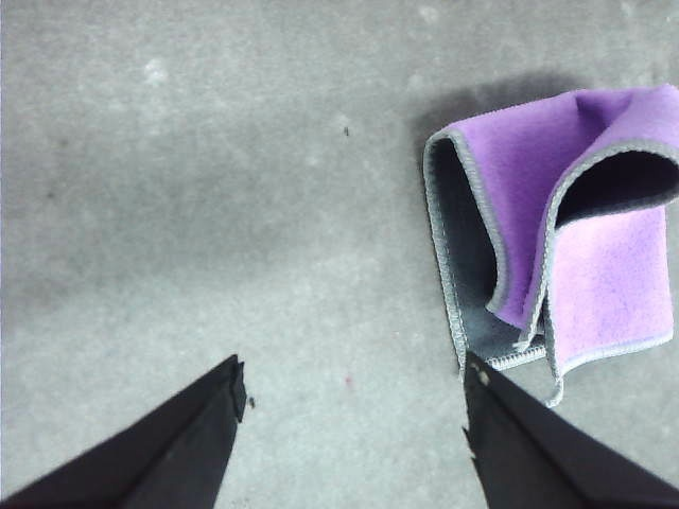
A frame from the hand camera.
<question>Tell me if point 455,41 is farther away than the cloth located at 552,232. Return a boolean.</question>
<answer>True</answer>
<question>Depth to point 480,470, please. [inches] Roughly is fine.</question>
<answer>4 inches.</answer>
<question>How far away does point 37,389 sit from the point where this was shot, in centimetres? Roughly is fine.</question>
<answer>18 centimetres.</answer>
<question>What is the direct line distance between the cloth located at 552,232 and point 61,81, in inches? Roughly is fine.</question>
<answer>8 inches.</answer>
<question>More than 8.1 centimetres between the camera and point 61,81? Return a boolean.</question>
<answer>True</answer>
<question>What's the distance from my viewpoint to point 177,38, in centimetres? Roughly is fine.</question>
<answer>19 centimetres.</answer>
